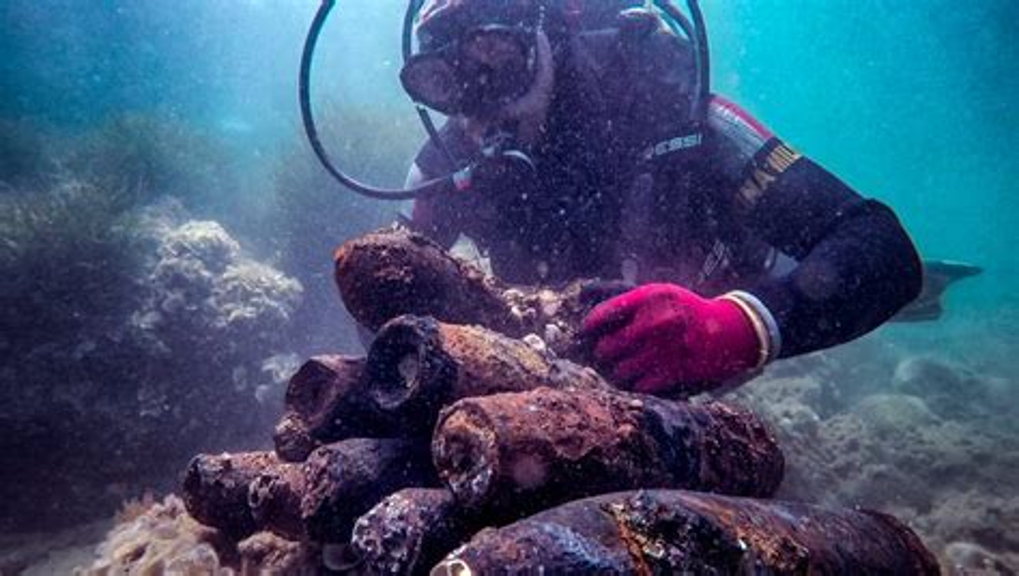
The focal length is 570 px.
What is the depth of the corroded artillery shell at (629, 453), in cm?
42.2
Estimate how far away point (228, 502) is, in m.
0.575
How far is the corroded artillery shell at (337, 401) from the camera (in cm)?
58.8
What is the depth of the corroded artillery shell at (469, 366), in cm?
51.8
